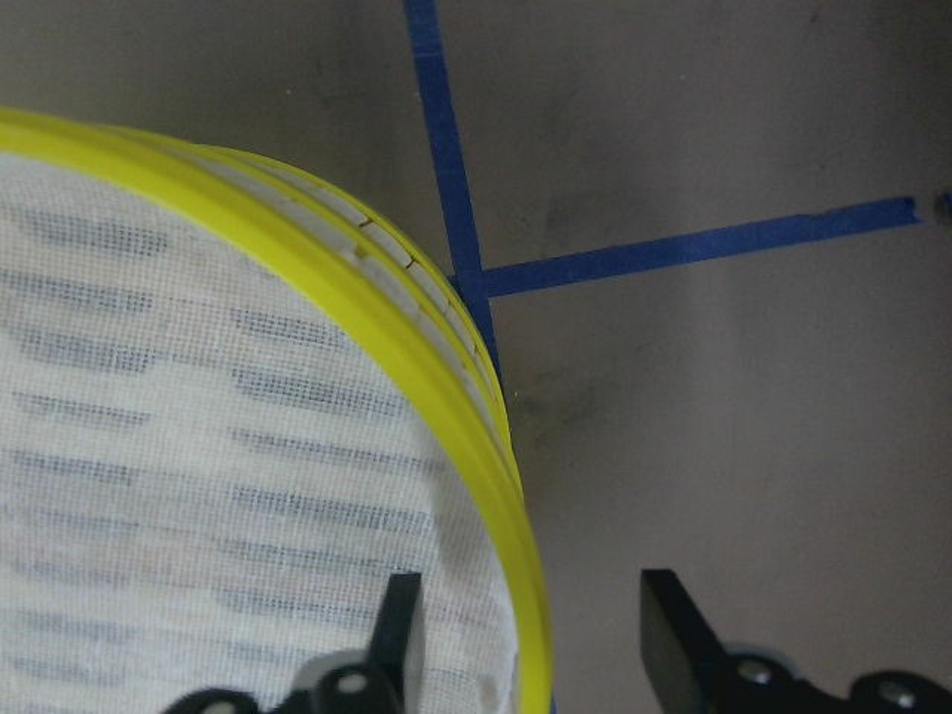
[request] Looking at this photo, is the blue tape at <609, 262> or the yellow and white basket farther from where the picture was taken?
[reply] The blue tape.
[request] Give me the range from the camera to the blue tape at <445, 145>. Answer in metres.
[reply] 0.230 m.
